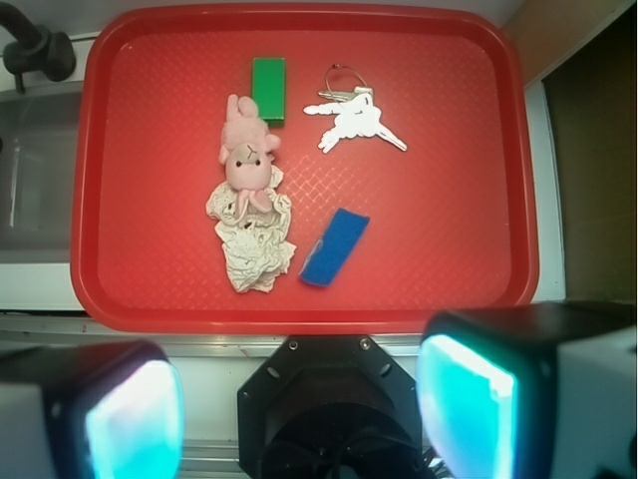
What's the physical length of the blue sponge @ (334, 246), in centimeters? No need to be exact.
7 centimeters.
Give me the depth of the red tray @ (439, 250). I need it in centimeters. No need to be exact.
Estimated at 30 centimeters.
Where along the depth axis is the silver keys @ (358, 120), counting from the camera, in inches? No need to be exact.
12 inches from the camera.
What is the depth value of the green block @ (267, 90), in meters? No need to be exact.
It's roughly 0.30 meters from the lens.
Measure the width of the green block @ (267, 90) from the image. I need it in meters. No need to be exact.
About 0.03 meters, judging by the image.
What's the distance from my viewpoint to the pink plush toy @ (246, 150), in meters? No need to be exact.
0.28 meters.
